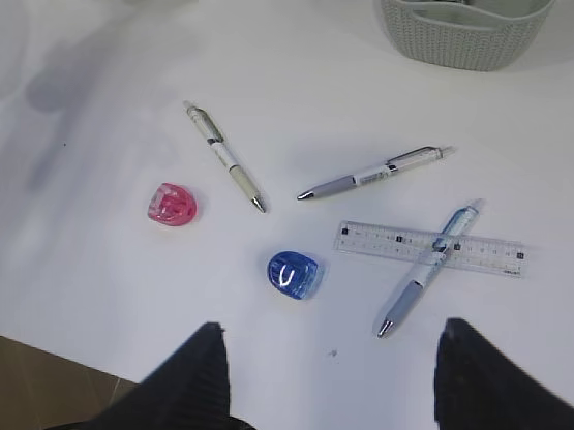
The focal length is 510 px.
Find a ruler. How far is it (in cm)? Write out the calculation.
Location: (502, 257)
Edge pixels: (336, 233), (526, 261)
Apparent span = sqrt((526 - 336)^2 + (261 - 233)^2) = 192 px
Actual span: about 16.3 cm
Depth = focal length * actual span / apparent span = 510 * 16.3 / 192 = 43.3 cm
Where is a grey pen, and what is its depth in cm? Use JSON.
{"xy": [199, 116], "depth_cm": 50.5}
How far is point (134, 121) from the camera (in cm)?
52.5
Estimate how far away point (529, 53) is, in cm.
48.6
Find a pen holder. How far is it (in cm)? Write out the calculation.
Location: (474, 35)
Edge pixels: (390, 35), (535, 35)
Apparent span = 535 - 390 = 145 px
Actual span: about 12.9 cm
Depth = focal length * actual span / apparent span = 510 * 12.9 / 145 = 45.4 cm
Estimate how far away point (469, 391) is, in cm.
9.6
